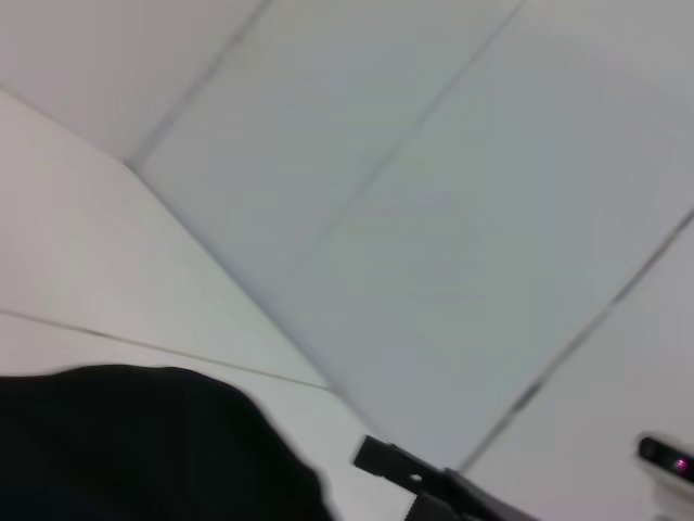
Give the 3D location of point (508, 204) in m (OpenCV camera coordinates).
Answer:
(0.223, -0.080, 0.878)

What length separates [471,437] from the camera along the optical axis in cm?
82.8

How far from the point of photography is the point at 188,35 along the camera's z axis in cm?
105.2

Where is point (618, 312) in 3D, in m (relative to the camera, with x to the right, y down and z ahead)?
(0.333, 0.056, 0.795)

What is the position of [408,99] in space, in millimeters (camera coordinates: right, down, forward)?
(101, -243, 972)

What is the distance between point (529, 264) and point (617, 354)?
5.90 inches

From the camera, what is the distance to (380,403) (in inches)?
34.80

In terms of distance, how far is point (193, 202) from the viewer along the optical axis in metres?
1.077

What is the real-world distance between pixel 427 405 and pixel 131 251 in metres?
0.416

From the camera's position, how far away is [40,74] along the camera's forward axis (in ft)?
3.091

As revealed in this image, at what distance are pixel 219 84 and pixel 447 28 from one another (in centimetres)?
38.6

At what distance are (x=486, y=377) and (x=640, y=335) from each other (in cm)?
18.5

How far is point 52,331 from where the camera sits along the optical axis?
1.531 ft

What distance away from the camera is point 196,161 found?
1093mm

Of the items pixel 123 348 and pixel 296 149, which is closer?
pixel 123 348

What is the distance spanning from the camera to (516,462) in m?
0.801

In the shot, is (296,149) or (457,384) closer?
(457,384)

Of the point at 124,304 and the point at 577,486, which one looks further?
the point at 577,486

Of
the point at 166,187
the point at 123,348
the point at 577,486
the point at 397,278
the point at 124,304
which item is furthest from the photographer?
the point at 166,187

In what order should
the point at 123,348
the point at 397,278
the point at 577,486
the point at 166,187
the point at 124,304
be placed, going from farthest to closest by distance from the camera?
1. the point at 166,187
2. the point at 397,278
3. the point at 577,486
4. the point at 124,304
5. the point at 123,348

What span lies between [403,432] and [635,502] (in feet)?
0.910

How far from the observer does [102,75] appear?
1.002 metres

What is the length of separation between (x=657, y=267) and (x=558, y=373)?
17.1cm
